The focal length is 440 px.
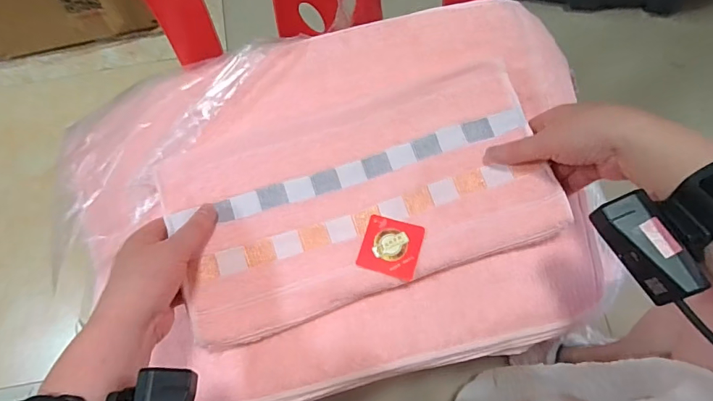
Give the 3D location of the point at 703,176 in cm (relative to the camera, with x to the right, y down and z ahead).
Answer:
(21.0, -1.4, 26.5)

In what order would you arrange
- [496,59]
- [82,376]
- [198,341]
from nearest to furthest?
1. [82,376]
2. [198,341]
3. [496,59]

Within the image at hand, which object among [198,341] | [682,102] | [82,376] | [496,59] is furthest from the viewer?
[682,102]

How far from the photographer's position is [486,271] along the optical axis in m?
0.39

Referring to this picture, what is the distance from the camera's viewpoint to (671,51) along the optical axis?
2.820 feet

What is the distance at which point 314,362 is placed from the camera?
37.9 centimetres

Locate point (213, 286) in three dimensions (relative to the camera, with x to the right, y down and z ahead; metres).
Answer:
(-0.121, 0.072, 0.370)

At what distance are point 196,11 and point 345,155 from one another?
0.671 feet

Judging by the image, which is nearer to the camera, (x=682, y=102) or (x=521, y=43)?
(x=521, y=43)

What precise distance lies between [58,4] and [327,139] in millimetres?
784

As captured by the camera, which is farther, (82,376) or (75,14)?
(75,14)

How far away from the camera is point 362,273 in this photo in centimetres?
37.4

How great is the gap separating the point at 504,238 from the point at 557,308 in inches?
3.50

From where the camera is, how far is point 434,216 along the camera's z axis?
391mm

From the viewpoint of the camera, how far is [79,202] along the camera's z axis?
41.4 centimetres

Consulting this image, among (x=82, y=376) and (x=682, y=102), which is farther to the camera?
(x=682, y=102)

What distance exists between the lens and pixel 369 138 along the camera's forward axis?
0.41 m

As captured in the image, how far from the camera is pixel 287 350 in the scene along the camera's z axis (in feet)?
1.25

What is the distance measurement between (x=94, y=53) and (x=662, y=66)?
1172 millimetres

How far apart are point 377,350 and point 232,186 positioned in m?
0.19

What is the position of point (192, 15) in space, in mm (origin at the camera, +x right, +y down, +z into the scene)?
(-158, -179, 423)

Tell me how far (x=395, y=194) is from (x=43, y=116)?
90.5 cm

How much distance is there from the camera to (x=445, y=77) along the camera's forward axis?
41.7 centimetres
